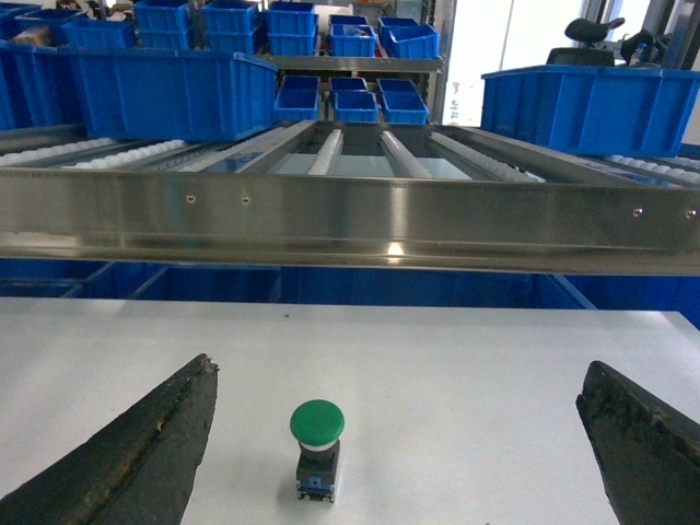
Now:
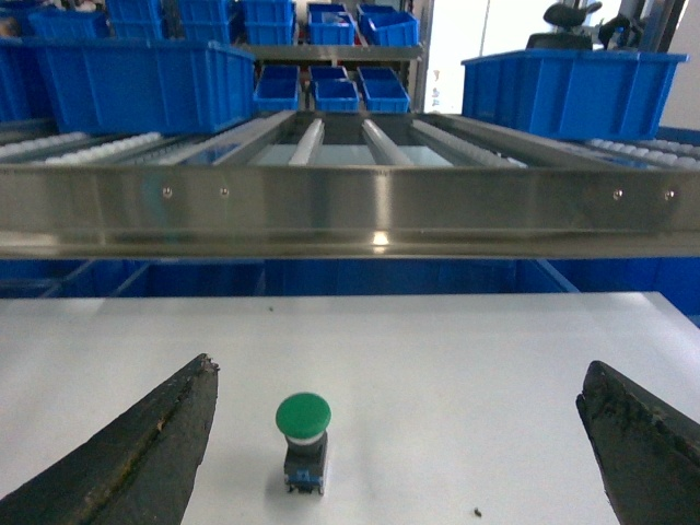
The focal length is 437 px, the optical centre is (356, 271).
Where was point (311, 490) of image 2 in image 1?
[322, 497]
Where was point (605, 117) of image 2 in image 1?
[626, 133]
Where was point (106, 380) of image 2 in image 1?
[124, 380]
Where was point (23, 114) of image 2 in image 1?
[55, 119]
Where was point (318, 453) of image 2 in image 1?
[331, 460]
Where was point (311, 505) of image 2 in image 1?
[321, 513]
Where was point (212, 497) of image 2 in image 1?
[224, 499]
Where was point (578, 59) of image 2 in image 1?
[599, 75]
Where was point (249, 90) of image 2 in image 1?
[271, 99]
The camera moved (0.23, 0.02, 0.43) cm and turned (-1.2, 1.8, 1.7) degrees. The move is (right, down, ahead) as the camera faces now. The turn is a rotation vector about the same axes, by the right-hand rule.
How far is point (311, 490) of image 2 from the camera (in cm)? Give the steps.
Same point in image 1: (322, 497)
Lens distortion: small
With the camera's turn undone = (322, 497) rotated by (1.2, -1.8, -1.7) degrees = (315, 487)
Disparity in x = 315 - 311 = 4 px, too small to triangulate
Estimated depth ≈ 32.1 cm
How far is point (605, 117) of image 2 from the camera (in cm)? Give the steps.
Same point in image 1: (626, 133)
Lens distortion: small
With the camera's turn undone = (626, 133) rotated by (1.2, -1.8, -1.7) degrees = (605, 118)
Disparity in y = 118 - 117 = 1 px, too small to triangulate
Estimated depth ≈ 90.5 cm
